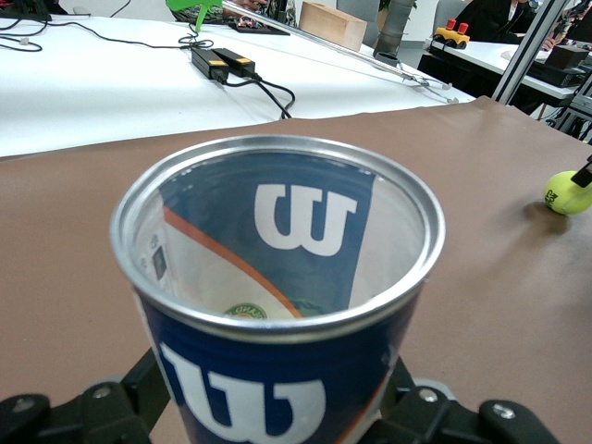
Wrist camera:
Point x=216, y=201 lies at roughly 125 millimetres from the camera.
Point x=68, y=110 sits 522 millimetres from the camera.
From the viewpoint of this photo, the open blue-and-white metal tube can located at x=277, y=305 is 152 millimetres away.
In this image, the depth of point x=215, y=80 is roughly 724 millimetres.
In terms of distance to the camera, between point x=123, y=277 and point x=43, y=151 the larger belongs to point x=43, y=151.
